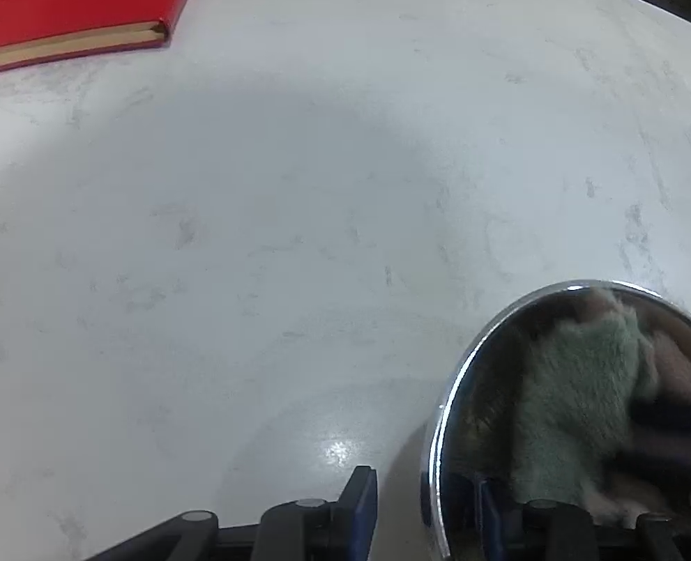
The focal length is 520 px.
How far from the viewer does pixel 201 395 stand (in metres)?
0.184

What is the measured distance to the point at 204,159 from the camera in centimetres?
24.1

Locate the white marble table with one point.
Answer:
(271, 195)

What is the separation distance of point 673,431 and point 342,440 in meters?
0.113

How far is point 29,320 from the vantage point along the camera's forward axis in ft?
0.624

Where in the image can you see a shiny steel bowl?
(586, 288)

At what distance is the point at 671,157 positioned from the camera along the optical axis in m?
0.298

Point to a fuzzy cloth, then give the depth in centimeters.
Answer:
[572,397], 13.3 centimeters

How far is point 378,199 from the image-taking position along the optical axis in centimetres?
23.9

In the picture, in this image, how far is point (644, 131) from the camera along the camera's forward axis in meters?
0.308

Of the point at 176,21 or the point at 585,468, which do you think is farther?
the point at 176,21

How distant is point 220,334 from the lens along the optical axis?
197mm

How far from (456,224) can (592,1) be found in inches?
13.96

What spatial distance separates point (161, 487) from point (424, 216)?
0.160 metres

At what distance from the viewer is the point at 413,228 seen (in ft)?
0.763

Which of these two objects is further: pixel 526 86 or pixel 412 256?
pixel 526 86

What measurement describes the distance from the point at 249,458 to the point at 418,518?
6.3 centimetres

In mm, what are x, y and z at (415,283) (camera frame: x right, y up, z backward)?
(29, -1, -218)

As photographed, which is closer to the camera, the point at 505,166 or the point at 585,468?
the point at 585,468

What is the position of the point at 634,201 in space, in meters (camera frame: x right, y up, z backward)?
(0.164, 0.051, -0.267)
